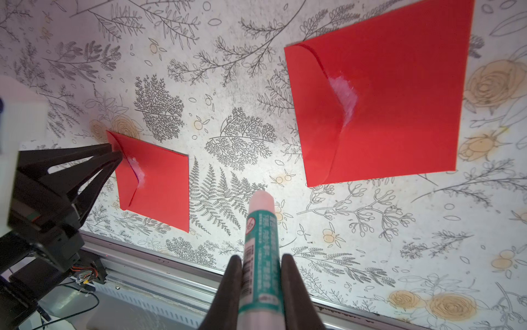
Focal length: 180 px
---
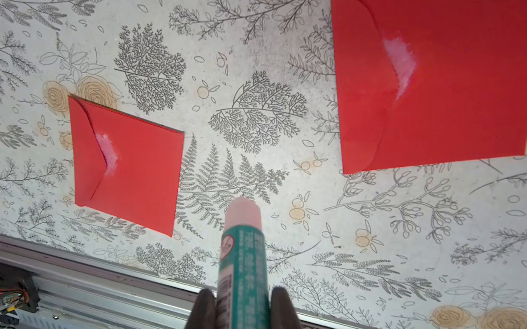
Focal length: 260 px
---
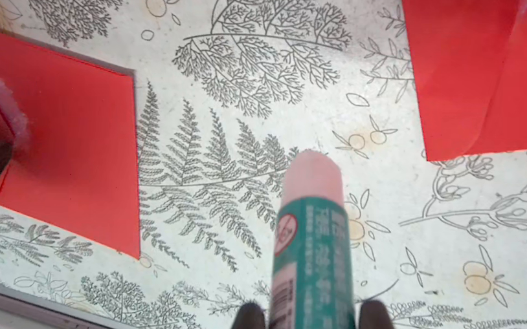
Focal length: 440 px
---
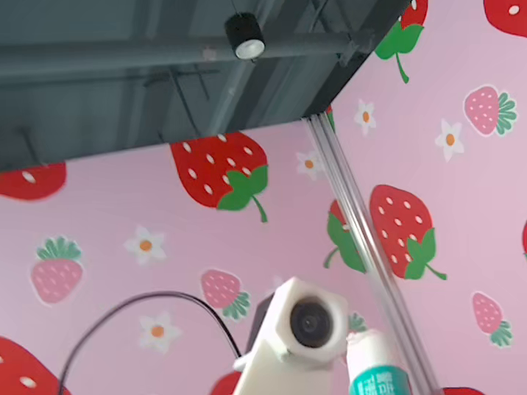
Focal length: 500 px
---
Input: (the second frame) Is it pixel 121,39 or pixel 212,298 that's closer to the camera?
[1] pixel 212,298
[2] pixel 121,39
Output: 1
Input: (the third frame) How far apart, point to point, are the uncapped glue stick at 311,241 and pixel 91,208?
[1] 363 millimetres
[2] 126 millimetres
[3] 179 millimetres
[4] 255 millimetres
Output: 3
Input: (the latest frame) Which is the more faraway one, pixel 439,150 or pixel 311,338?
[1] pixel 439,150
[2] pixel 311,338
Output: 1
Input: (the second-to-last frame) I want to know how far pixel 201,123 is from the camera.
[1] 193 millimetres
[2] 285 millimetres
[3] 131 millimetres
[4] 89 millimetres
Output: 1
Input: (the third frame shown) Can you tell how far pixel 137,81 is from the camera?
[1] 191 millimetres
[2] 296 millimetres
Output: 1
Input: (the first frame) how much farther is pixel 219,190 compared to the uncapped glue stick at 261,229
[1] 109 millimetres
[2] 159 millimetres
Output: 1
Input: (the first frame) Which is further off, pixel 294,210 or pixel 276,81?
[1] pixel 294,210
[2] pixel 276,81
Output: 1
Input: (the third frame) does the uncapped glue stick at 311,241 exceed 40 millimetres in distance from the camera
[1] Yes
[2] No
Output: 1
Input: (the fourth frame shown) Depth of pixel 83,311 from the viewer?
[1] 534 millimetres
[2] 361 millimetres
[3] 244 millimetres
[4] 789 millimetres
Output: 4
